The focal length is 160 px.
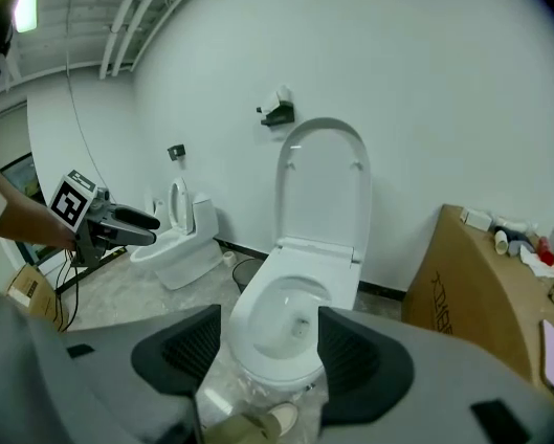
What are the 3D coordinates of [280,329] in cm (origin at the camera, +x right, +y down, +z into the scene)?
(2.0, 47.2, 61.3)

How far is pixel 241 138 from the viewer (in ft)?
3.189

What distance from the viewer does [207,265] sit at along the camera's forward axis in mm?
1304

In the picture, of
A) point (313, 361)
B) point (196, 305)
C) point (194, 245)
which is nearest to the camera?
point (313, 361)

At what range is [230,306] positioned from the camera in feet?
3.184

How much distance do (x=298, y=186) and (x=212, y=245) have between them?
101.8cm

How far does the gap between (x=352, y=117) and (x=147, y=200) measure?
2109 millimetres

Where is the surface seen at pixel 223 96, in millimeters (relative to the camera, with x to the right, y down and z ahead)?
(-346, -857, 886)

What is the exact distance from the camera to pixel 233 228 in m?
1.432

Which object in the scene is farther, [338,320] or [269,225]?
[269,225]

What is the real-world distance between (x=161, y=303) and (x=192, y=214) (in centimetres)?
76.5

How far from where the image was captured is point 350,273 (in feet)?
1.794

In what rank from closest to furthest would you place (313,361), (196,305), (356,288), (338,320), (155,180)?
(338,320)
(313,361)
(356,288)
(196,305)
(155,180)

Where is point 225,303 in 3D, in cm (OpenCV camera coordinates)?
(-35.6, 57.1, 99.6)

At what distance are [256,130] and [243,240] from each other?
92.2 cm

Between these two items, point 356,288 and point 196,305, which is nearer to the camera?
point 356,288

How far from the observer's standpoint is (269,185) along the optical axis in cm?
102.3

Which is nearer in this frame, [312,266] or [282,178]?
[312,266]

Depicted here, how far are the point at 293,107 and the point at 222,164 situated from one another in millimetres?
683

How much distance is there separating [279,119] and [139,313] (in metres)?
1.642

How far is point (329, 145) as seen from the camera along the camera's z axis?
1.869ft

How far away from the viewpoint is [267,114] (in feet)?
2.428

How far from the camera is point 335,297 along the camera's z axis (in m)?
0.470
